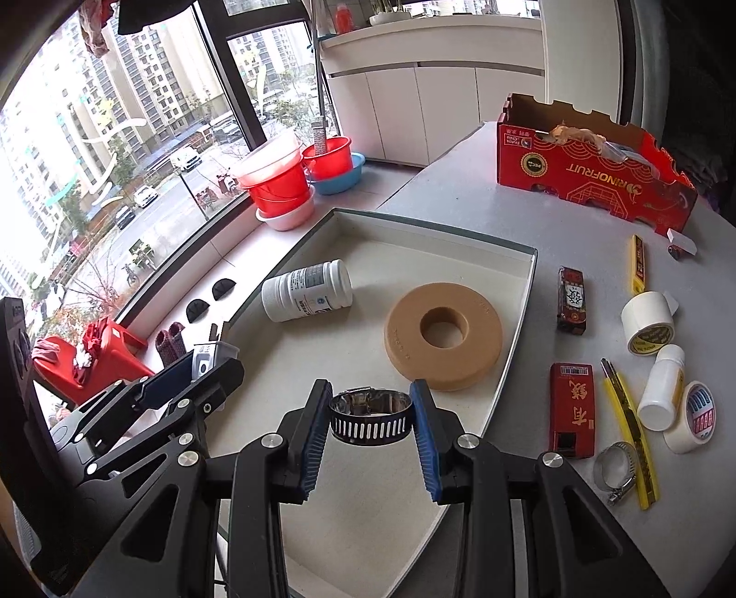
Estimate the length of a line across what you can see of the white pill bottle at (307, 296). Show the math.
Real size: about 3.7 cm
Opposite edges: (300, 268), (312, 314)
Apparent size = sqrt((312 - 300)^2 + (314 - 268)^2) = 48 px
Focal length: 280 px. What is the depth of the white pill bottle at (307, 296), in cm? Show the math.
Distance from the camera = focal length * real size / apparent size = 280 * 3.7 / 48 = 21.6 cm
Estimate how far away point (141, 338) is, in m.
1.096
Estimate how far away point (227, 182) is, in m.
1.255
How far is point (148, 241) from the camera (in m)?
1.075
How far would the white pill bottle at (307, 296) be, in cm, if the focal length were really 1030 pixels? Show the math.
Distance from the camera = focal length * real size / apparent size = 1030 * 3.7 / 48 = 79.4 cm
